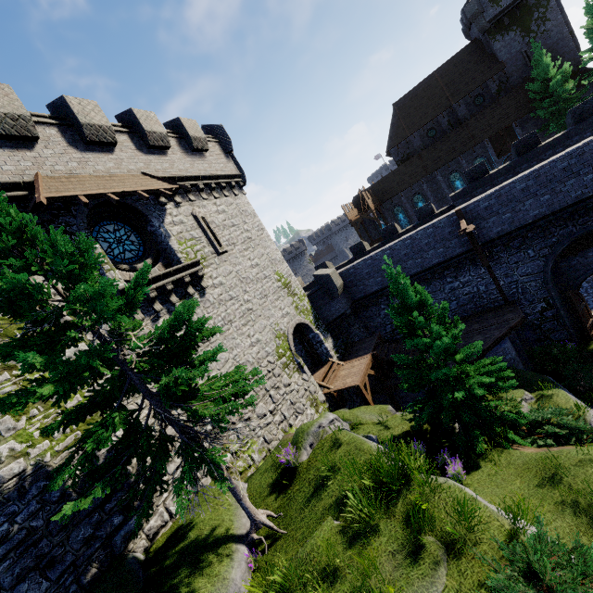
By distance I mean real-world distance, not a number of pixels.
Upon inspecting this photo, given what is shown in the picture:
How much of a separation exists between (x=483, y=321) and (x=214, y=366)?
54.6 ft

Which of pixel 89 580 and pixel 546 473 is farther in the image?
pixel 546 473

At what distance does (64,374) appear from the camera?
17.8 ft

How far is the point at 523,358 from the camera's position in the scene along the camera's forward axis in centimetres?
1706

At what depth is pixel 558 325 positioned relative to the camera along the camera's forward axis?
1870 centimetres

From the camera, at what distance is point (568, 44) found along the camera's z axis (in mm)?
32531

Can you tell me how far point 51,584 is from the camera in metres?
6.56

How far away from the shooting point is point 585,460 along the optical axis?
26.5ft

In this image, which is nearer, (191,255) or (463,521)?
(463,521)

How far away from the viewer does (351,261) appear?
26484 mm

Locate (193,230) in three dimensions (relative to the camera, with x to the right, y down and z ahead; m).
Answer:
(-5.28, -3.39, 15.16)

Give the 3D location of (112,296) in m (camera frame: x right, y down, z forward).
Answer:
(-4.35, -0.01, 7.02)

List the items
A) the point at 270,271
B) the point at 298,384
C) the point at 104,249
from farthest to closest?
the point at 270,271
the point at 298,384
the point at 104,249

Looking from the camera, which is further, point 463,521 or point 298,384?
point 298,384

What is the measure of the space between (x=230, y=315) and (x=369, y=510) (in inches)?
410

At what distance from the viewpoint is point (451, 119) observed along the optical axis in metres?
39.1

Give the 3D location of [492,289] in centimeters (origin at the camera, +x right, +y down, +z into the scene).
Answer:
(1288, -46, 1948)

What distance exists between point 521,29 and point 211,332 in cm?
4917

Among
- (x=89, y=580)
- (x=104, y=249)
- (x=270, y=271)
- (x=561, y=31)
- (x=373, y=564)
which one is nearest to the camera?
(x=373, y=564)

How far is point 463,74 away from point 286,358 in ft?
144

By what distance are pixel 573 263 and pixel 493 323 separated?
607cm

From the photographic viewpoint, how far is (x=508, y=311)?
60.2 feet

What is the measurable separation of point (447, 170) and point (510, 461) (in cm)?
3883
